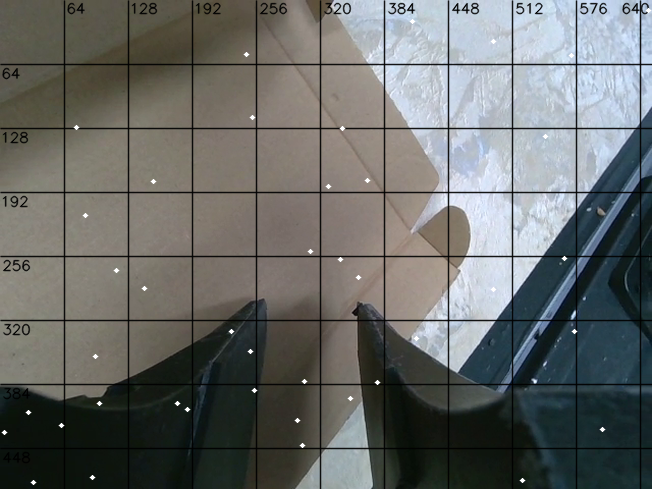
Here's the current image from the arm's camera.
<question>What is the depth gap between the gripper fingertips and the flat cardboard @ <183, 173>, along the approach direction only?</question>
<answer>Estimated 3.8 cm.</answer>
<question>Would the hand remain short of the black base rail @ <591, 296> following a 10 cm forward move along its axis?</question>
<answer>no</answer>
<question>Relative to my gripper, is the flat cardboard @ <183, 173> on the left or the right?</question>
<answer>Easy: left.</answer>
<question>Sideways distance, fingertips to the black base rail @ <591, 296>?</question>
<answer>Probably 17.9 cm right.</answer>
